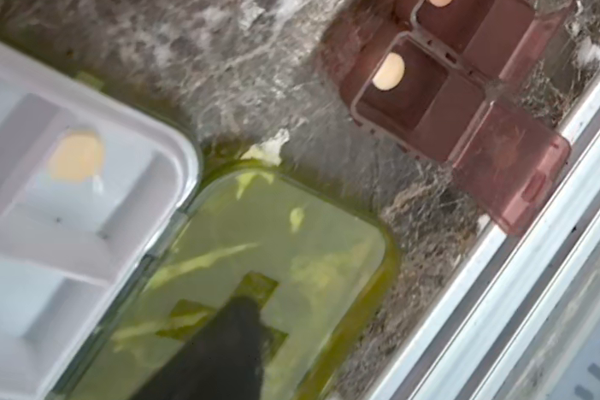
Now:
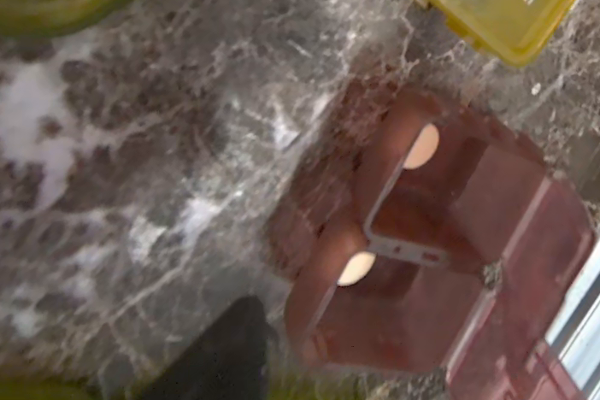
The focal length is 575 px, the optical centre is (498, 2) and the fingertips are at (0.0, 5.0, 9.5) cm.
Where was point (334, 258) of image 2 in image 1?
[373, 59]
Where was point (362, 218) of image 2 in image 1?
[405, 13]
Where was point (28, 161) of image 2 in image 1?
out of view
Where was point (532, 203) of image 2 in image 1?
[524, 34]
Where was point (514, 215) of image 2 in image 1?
[513, 41]
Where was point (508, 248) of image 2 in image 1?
[505, 68]
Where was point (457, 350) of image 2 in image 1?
[462, 145]
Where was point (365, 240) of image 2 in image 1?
[406, 28]
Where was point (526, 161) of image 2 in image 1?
[524, 7]
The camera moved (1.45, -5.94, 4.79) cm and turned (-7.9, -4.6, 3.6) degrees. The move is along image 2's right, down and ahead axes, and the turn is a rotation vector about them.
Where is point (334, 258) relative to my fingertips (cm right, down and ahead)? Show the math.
In image 1: (373, 59)
Lens distortion: small
With the camera's turn undone = (373, 59) rotated by (7.9, 4.6, -3.6) degrees = (422, -15)
Parallax in y = -15 - 258 = -273 px
Pixels from centre = -15 - 2 = -17 px
Depth = (focal length * move down - pixels from centre * move ahead) / parallax = (575 * (-5.94) - (-17) * 4.79) / (-273) = (-3415.5 - (-81.43)) / (-273) = -3334.07 / (-273) = 12.2 cm
Right of the camera ~ -3.5 cm
Down from the camera ~ 5.1 cm
From the fingertips = (right, down, depth) - fingertips = (-3.5, 5.1, 12.2) - (0.0, 5.0, 9.5) = (-3.5, 0.1, 2.7) cm
Would closing now pinch that exact spot? no
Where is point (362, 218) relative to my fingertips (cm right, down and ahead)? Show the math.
In image 1: (405, 13)
Lens distortion: small
With the camera's turn undone = (405, 13) rotated by (7.9, 4.6, -3.6) degrees = (450, -62)
Parallax in y = -62 - 218 = -280 px
Pixels from centre = -62 - 2 = -64 px
Depth = (focal length * move down - pixels from centre * move ahead) / parallax = (575 * (-5.94) - (-64) * 4.79) / (-280) = (-3415.5 - (-306.56)) / (-280) = -3108.94 / (-280) = 11.1 cm
Right of the camera ~ -2.6 cm
Down from the camera ~ 3.9 cm
From the fingertips = (right, down, depth) - fingertips = (-2.6, 3.9, 11.1) - (0.0, 5.0, 9.5) = (-2.6, -1.1, 1.6) cm
Would closing now pinch that exact spot? no
